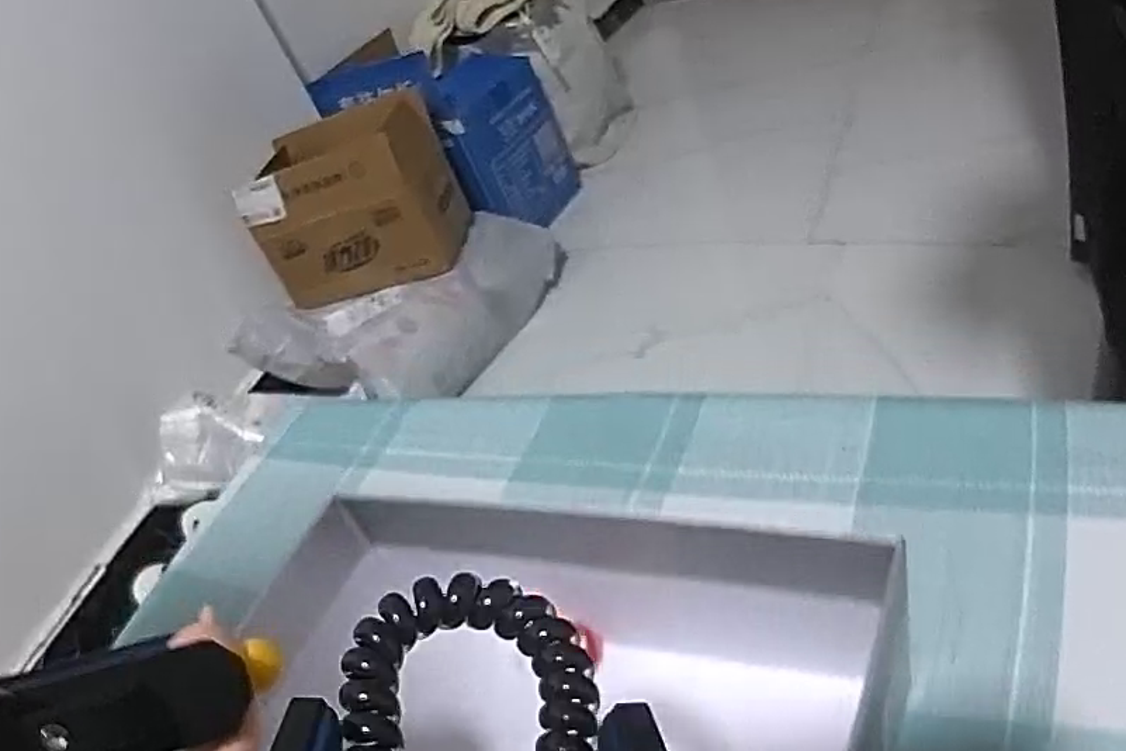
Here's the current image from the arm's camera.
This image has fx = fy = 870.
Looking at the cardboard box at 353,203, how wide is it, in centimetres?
Approx. 29.3 centimeters.

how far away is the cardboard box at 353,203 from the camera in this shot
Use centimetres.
Approx. 111.5 centimeters.

